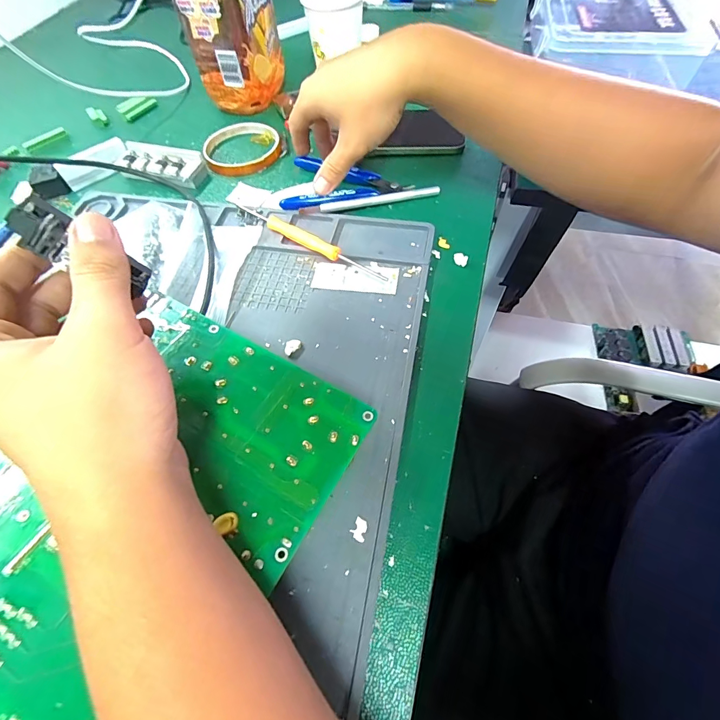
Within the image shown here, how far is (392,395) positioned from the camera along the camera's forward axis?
25.7cm

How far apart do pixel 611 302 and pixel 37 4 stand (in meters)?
1.750

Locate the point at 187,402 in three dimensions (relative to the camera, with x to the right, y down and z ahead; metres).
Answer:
(-0.100, 0.025, 0.220)

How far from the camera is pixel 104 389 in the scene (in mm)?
130

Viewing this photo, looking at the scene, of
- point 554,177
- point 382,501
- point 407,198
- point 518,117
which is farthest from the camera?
point 407,198

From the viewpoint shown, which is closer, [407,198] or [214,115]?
[407,198]

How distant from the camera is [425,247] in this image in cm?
32.4

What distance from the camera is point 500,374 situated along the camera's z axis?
0.930 meters

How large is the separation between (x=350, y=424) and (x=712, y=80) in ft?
2.055

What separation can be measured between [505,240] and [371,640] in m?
0.440

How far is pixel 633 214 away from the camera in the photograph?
312 millimetres

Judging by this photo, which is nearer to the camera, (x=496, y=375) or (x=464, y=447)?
(x=464, y=447)

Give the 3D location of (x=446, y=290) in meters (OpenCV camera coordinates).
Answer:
(0.069, -0.055, 0.303)

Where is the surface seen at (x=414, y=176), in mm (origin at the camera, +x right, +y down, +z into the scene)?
(55, -184, 383)

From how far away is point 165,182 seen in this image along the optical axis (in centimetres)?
38.9

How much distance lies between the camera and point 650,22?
439 millimetres

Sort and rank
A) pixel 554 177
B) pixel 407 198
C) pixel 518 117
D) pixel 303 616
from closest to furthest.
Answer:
1. pixel 303 616
2. pixel 518 117
3. pixel 554 177
4. pixel 407 198

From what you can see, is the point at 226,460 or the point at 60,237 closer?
the point at 60,237

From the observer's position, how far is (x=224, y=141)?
0.436m

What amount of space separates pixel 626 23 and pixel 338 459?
584mm

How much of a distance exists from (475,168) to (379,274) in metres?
0.178

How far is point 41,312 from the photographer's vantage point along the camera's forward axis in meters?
0.180

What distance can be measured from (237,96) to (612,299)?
53.00 inches
